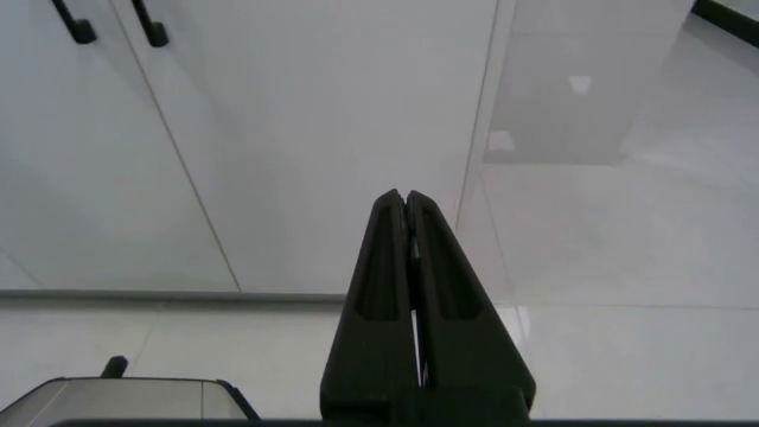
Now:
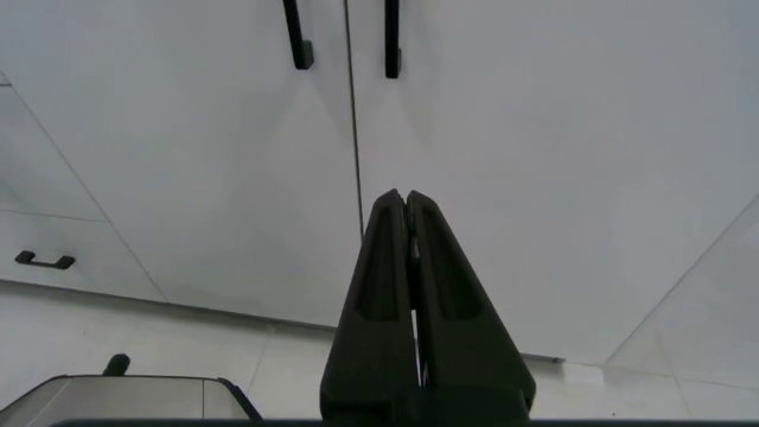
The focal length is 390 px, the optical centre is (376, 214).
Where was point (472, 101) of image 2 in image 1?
[234, 62]
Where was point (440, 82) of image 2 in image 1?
[202, 47]
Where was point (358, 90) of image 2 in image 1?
[140, 59]
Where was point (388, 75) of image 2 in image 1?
[153, 44]
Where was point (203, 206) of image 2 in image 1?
[48, 181]
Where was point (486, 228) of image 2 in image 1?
[296, 178]
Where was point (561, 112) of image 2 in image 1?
[306, 66]
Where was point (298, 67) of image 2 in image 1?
[78, 41]
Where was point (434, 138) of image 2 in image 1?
[218, 97]
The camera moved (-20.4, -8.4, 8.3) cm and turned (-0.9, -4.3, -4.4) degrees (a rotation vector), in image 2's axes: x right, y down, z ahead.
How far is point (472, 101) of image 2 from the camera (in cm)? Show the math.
Match in image 1: (234, 62)
Lens distortion: small
With the camera's turn undone = (234, 62) rotated by (0.9, 4.3, 4.4) degrees = (277, 49)
Shift in x = 277 - 472 = -195 px
Pixels from centre = 277 - 376 = -99 px
Depth = (focal length * move right - pixels from centre * move ahead) / shift = (390 * (-20.4) - (-99) * 8.3) / (-195) = (-7956 - (-821.7)) / (-195) = -7134.3 / (-195) = 36.6 cm
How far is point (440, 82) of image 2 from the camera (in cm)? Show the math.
Match in image 1: (202, 47)
Lens distortion: small
With the camera's turn undone = (202, 47) rotated by (0.9, 4.3, 4.4) degrees = (248, 33)
Shift in x = 248 - 440 = -192 px
Pixels from centre = 248 - 376 = -128 px
Depth = (focal length * move right - pixels from centre * move ahead) / shift = (390 * (-20.4) - (-128) * 8.3) / (-192) = (-7956 - (-1062.4)) / (-192) = -6893.6 / (-192) = 35.9 cm
